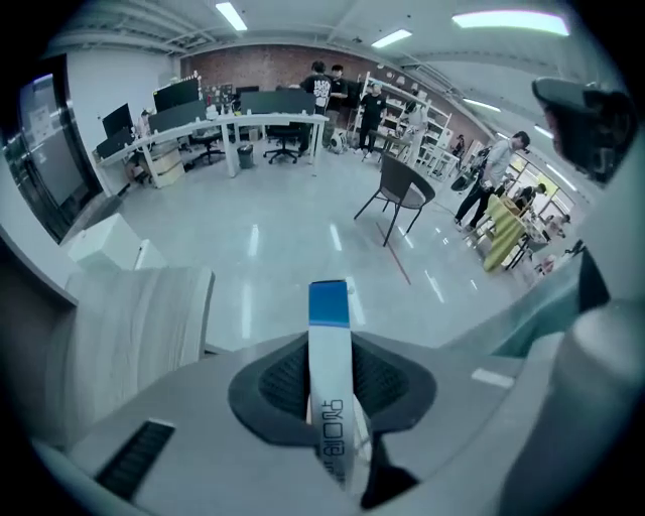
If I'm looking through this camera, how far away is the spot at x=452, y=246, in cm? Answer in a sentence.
It's roughly 159.4 centimetres from the lens.
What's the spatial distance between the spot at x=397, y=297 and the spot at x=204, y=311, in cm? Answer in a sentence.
It's about 115.0 centimetres.
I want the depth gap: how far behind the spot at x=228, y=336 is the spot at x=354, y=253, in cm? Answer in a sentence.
My estimate is 52.2 centimetres.
